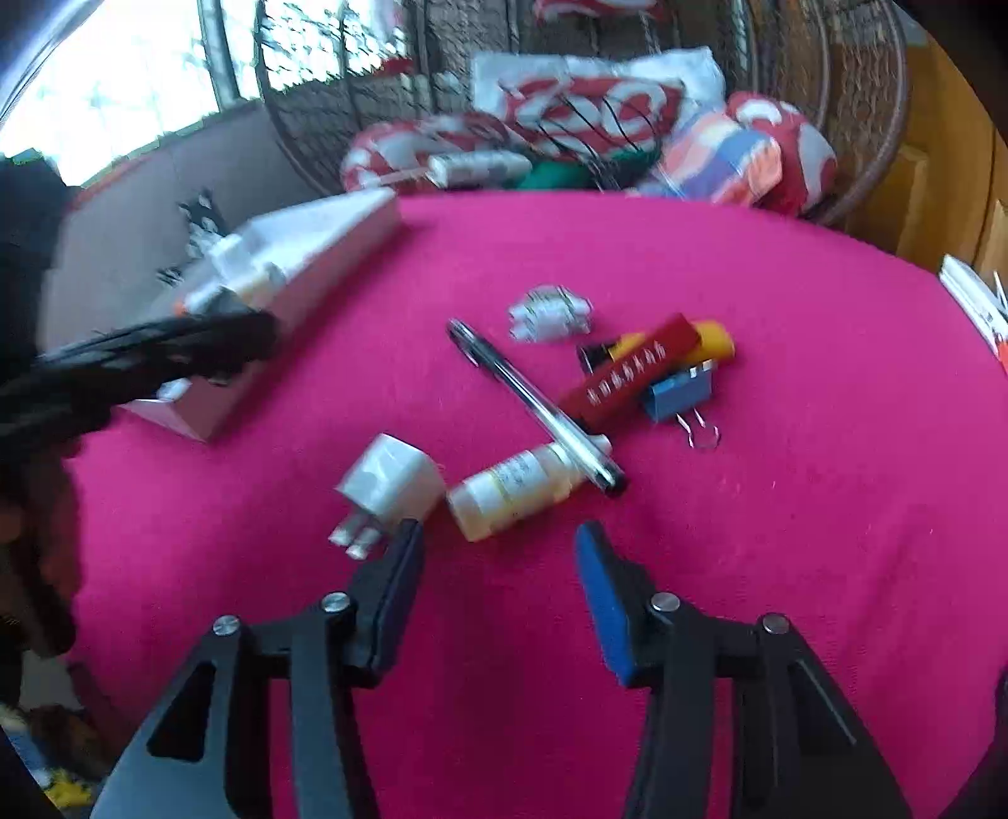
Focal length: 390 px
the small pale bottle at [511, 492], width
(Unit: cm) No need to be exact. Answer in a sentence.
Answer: The true width of the small pale bottle at [511, 492] is 2cm.
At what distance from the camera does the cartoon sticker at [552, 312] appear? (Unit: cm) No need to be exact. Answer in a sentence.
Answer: Measured from the camera, the cartoon sticker at [552, 312] is 19cm away.
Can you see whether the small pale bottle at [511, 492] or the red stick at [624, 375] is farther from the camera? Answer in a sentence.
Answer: Checking the small pale bottle at [511, 492] against the red stick at [624, 375], the farther from the camera turns out to be the red stick.
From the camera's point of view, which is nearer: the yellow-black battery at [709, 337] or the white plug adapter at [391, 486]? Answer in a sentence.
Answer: For the yellow-black battery at [709, 337] versus the white plug adapter at [391, 486], closer to the camera is the white plug adapter.
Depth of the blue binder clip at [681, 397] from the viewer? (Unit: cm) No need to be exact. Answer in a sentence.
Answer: Measured from the camera, the blue binder clip at [681, 397] is 15cm away.
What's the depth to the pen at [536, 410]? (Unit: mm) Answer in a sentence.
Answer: In this image, the depth of the pen at [536, 410] is roughly 143mm.
